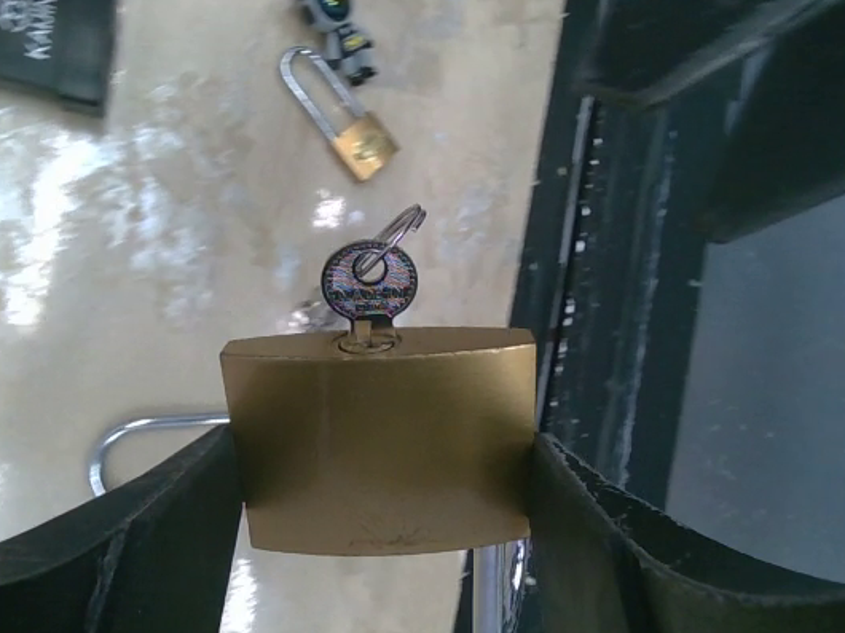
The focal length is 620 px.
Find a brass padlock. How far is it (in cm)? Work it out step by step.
Position in the image: (365, 145)
Opposite edges: (289, 51), (381, 166)
Apparent span = √((381 - 289)² + (166 - 51)²) = 147 px
Physical span ≈ 7.4 cm
Distance from the camera = focal length · physical span / apparent span = 620 · 7.4 / 147 = 31.2 cm
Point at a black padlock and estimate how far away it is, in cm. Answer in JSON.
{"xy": [47, 18], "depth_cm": 24.9}
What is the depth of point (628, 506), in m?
0.097
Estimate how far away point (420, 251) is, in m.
0.354
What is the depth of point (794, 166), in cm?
15.7
